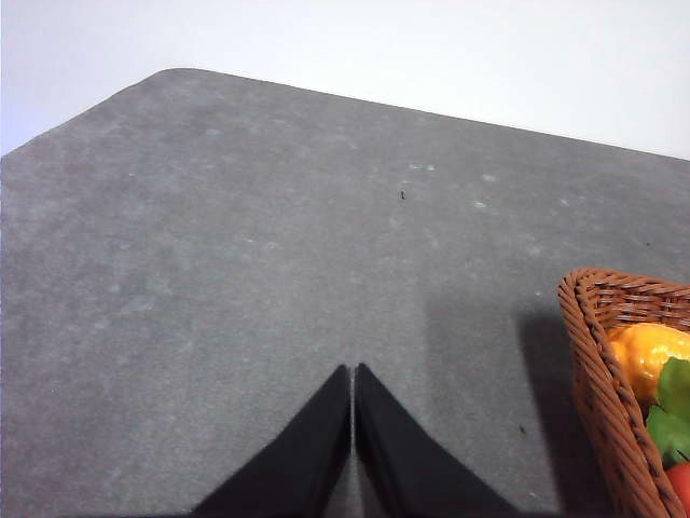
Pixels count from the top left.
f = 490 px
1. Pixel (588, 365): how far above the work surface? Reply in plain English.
It's 2.5 inches up.
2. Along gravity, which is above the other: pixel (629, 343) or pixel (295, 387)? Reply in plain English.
It's pixel (629, 343).
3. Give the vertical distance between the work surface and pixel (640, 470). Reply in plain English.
Its height is 2.6 inches.
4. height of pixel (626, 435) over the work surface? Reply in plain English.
It's 2.6 inches up.
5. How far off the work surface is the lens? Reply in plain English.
The camera is at 8.4 inches.
